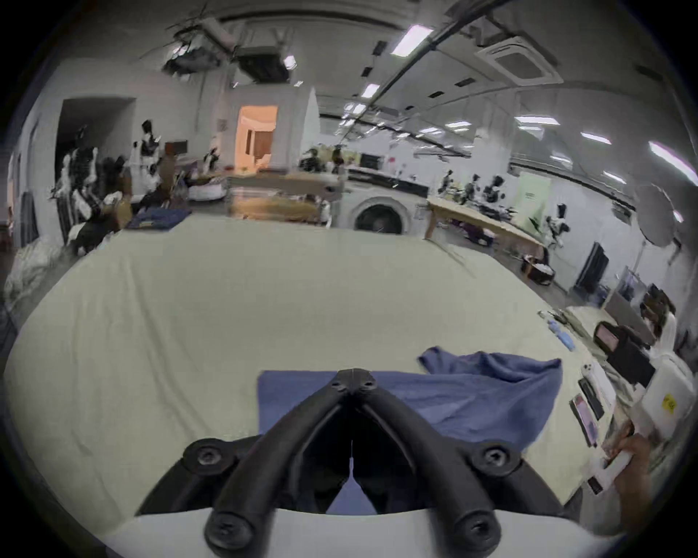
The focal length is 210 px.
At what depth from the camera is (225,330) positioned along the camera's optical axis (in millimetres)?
316

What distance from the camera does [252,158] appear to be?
507.2cm

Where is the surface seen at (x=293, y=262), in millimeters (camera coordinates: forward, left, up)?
(569, 157, 47)

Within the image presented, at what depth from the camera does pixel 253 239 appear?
25.84 inches

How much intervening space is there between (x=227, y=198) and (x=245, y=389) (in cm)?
164.7

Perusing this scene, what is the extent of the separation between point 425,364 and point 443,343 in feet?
0.285

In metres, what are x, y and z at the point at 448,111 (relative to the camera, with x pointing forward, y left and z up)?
(5.660, -3.821, 6.519)

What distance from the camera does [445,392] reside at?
291mm

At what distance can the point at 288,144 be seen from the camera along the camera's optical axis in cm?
482.1

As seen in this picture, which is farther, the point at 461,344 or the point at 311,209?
the point at 311,209

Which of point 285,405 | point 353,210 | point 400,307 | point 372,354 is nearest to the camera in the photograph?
point 285,405

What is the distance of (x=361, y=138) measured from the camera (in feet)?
21.598

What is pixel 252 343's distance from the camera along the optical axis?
309 millimetres

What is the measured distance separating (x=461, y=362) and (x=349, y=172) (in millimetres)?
1183

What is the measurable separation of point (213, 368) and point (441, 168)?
8.627 metres

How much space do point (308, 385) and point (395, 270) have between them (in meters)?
0.470

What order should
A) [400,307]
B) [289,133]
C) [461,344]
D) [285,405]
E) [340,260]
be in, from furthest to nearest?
[289,133], [340,260], [400,307], [461,344], [285,405]

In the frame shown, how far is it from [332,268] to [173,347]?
43.7cm

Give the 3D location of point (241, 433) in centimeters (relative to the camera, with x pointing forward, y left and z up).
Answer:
(18.6, 13.3, -19.1)

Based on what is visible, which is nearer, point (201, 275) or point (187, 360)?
point (187, 360)

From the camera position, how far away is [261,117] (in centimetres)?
440.0

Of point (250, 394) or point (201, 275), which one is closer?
point (250, 394)

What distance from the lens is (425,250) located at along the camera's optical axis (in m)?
0.880
